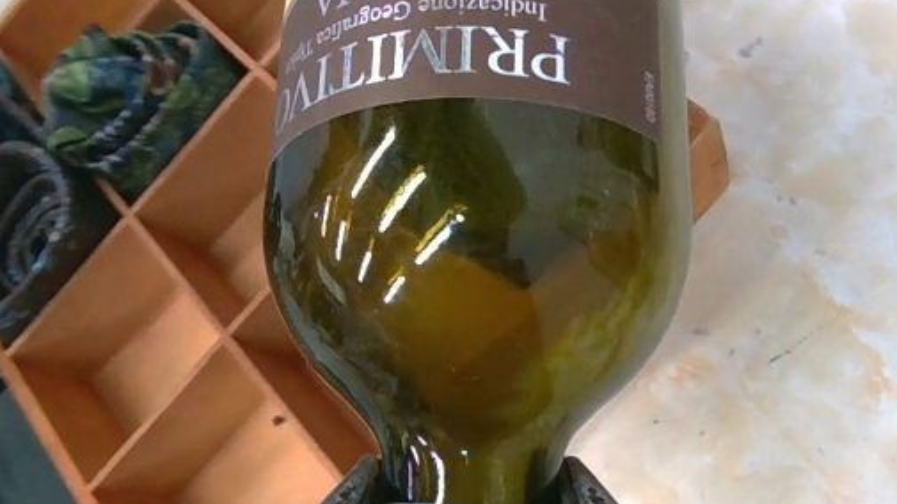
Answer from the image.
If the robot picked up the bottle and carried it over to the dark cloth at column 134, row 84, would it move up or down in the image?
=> up
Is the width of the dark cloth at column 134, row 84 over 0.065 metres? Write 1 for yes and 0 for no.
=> 1
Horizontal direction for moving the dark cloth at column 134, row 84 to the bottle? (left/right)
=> right
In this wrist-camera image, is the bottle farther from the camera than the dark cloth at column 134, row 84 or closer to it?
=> closer
